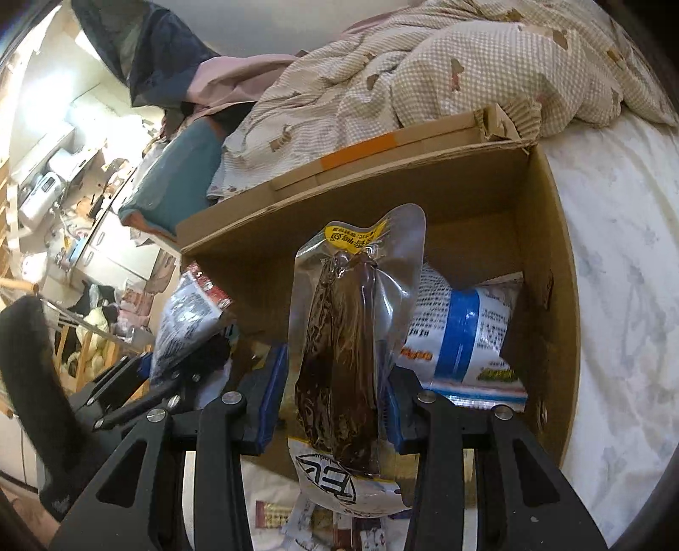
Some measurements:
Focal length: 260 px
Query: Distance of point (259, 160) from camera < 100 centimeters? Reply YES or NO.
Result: YES
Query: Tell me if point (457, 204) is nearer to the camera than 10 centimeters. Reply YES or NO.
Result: NO
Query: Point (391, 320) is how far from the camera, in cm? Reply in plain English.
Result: Maybe 9.4 centimeters.
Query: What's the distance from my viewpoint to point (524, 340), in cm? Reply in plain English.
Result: About 14.9 centimeters.
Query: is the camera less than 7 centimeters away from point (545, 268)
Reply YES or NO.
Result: NO
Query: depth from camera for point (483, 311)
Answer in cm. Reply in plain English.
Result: 12.7 centimeters or so.
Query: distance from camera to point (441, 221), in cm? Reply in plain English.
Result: Its depth is about 19.0 centimeters.
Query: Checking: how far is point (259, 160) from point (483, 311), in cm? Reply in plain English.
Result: 58.0 centimeters or so.
